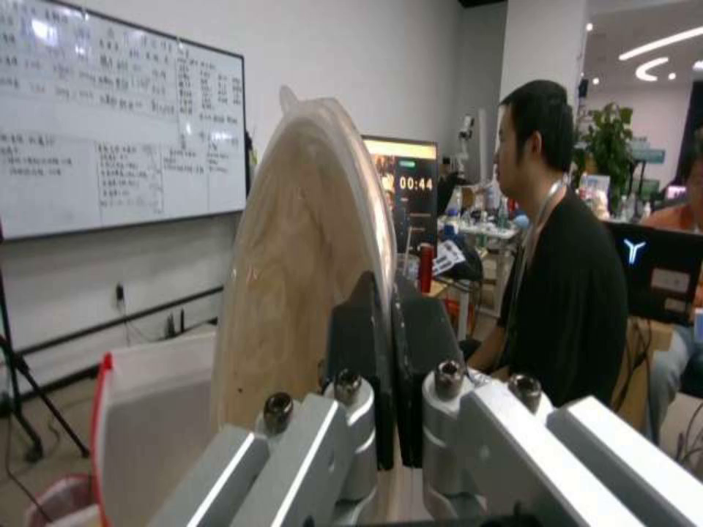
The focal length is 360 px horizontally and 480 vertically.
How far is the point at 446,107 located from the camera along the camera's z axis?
552.7 cm

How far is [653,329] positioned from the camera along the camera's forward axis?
121.3 cm

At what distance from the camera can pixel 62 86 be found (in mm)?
1789

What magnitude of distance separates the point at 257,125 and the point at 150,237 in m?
1.04

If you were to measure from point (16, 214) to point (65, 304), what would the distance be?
21.32 inches

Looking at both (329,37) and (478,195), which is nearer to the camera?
(478,195)

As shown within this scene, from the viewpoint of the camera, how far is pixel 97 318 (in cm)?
226.2

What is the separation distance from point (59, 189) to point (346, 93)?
2.60m

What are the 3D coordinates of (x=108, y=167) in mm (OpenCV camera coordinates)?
(-1375, -436, 2003)

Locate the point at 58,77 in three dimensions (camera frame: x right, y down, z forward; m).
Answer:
(-1.471, -0.729, 1.768)

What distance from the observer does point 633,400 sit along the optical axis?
1.26 m

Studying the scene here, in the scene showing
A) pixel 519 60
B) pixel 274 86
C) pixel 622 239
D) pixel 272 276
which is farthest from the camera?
pixel 519 60

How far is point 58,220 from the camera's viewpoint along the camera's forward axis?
1848mm

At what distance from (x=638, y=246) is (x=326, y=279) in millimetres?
1460

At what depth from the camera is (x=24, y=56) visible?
1.66m

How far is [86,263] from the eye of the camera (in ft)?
7.09

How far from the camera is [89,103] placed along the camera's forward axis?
6.192ft

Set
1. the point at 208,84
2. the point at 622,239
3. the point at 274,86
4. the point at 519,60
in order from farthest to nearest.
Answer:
the point at 519,60
the point at 274,86
the point at 208,84
the point at 622,239

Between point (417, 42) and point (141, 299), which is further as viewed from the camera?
point (417, 42)

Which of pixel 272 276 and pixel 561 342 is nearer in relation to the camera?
pixel 272 276

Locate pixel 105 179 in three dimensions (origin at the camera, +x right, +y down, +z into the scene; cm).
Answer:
(-139.0, -38.4, 199.5)

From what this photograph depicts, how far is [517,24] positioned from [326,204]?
16.945 feet

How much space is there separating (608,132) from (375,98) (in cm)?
255.7
